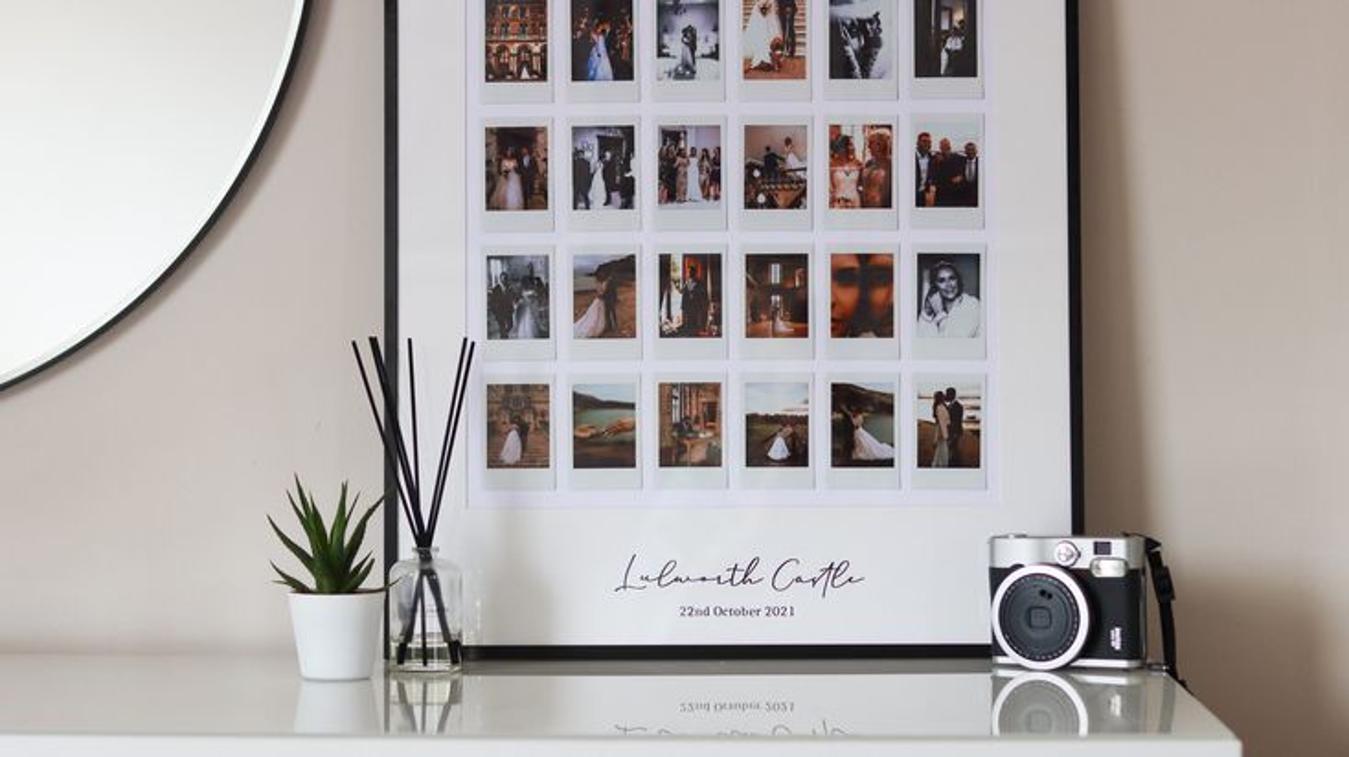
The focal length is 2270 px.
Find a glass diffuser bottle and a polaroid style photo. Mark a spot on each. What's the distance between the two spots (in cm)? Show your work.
Glass diffuser bottle: pixel (425, 614), depth ~ 159.0 cm
Polaroid style photo: pixel (949, 432), depth ~ 165.2 cm
Offset in the image plane ~ 39.6 cm
Depth offset = 165.2 - 159.0 = 6.2 cm
Straight-line distance = sqrt(offset in the image plane**2 + depth offset**2) = sqrt(39.6**2 + 6.2**2) = 40.1 cm
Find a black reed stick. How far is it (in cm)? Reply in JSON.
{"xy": [401, 445], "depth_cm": 161.6}
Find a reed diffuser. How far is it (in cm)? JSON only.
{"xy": [425, 568], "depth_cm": 159.9}
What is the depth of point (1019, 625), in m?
1.560
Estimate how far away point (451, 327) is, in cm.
166.4
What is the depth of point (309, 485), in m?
1.695
